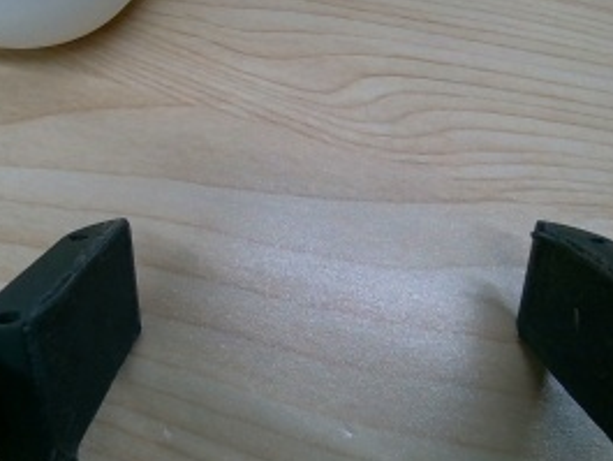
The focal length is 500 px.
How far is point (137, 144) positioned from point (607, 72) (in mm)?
124

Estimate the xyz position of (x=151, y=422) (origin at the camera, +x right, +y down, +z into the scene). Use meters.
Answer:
(-0.029, 0.036, 0.092)

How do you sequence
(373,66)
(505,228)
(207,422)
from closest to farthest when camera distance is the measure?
(207,422)
(505,228)
(373,66)

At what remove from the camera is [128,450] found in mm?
89

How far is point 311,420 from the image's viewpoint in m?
0.09

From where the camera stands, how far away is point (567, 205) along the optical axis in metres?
0.12

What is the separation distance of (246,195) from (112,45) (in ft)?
0.20

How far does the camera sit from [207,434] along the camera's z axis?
9.1 centimetres

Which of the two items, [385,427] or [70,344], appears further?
[385,427]

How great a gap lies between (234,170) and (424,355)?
5.8cm

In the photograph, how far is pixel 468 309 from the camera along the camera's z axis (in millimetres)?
105

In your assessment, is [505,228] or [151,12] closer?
[505,228]

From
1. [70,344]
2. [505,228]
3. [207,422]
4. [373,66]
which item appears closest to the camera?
[70,344]

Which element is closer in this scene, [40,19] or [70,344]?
[70,344]

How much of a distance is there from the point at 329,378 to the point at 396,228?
3.6 centimetres

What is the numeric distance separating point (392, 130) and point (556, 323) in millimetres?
61

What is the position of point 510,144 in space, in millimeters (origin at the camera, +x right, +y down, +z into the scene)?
(50, -21, 125)

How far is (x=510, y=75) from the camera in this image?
0.14 meters

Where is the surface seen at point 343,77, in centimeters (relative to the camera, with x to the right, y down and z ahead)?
(1.0, -4.0, 13.2)

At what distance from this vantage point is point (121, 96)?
126mm

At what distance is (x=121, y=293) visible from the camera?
3.18 inches

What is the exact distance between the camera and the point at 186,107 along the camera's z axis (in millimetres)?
125

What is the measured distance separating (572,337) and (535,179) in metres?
0.05
